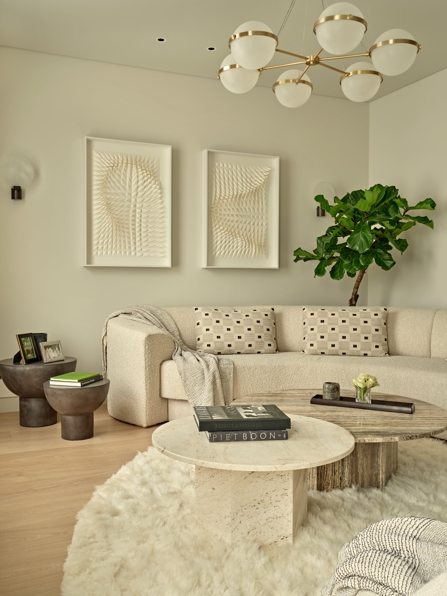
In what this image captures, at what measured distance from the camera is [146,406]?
334 cm

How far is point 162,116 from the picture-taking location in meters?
4.29

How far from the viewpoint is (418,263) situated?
14.8ft

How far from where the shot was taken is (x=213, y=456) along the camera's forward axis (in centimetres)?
156

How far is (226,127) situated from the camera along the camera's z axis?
4.51 meters

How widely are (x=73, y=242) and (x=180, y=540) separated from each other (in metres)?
2.82

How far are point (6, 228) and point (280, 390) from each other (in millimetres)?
2476

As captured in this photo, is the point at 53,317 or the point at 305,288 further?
the point at 305,288

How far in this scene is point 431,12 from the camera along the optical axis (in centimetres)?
329

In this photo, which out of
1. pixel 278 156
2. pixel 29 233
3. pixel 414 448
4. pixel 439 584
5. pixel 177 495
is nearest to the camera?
pixel 439 584

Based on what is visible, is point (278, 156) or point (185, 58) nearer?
point (185, 58)

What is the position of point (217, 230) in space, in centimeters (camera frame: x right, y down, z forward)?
(-6, -60, 443)

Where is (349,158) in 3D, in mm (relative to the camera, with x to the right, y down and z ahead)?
(1267, -1400, 5020)

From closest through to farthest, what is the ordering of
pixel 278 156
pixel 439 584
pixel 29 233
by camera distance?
pixel 439 584 → pixel 29 233 → pixel 278 156

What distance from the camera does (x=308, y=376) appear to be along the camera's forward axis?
3.57 meters

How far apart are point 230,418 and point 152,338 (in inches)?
66.3

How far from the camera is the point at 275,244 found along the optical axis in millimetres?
4645

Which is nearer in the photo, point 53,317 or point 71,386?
point 71,386

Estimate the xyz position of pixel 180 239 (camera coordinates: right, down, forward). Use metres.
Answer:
(-0.37, -0.51, 4.37)

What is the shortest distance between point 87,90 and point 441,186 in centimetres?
305

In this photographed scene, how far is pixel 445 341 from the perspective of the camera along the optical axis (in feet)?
12.3

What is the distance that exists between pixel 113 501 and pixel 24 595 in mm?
591

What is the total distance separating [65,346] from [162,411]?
1099mm
